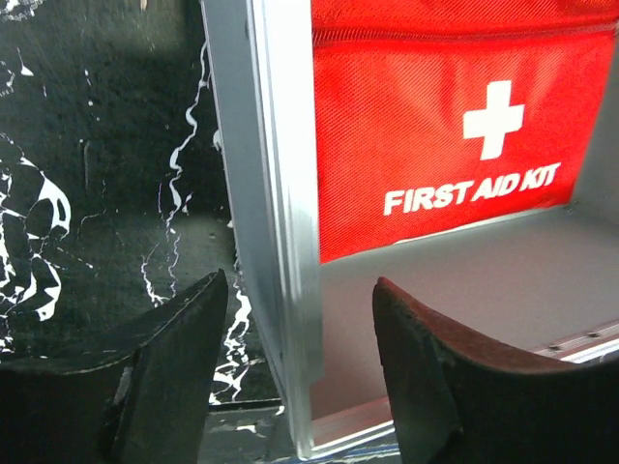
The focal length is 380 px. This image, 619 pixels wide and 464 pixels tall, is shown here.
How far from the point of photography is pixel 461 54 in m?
0.17

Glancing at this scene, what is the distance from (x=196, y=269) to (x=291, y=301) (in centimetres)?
12.9

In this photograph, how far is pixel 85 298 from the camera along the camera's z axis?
201 millimetres

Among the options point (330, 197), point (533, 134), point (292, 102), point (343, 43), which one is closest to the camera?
point (292, 102)

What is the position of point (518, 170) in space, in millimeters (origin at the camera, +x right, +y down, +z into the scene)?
(119, -35, 208)

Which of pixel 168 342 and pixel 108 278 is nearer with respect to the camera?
pixel 168 342

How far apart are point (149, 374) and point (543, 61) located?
0.22 meters

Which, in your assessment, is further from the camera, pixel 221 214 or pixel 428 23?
pixel 221 214

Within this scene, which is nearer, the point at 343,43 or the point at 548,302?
the point at 343,43

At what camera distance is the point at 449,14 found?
16.6 cm

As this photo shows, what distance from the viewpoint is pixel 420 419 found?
90 millimetres

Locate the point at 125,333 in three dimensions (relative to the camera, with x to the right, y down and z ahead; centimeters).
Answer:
(-4.1, 2.3, 8.7)

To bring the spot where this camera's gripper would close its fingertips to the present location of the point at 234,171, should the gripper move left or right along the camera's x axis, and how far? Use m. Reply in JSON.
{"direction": "left", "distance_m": 0.028}

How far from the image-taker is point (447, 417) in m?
0.07

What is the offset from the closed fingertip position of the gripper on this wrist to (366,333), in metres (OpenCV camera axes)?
(0.030, 0.025, 0.022)

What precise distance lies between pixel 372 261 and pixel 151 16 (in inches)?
6.22

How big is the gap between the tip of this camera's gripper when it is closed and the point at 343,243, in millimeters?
53

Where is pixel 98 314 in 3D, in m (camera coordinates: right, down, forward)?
(-0.113, 0.044, 0.207)

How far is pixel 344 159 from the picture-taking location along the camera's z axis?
0.17 metres

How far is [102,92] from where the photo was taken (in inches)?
6.49

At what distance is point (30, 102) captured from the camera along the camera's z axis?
0.520ft

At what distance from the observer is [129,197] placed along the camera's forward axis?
187 millimetres

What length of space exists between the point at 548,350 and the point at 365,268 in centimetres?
9.1

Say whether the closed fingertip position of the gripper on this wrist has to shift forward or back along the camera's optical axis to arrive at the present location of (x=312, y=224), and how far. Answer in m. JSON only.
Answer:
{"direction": "back", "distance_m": 0.057}

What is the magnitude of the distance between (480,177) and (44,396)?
205mm

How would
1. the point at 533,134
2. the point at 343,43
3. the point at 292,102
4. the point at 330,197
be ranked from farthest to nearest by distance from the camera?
the point at 533,134, the point at 330,197, the point at 343,43, the point at 292,102

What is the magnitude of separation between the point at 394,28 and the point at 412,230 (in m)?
0.10
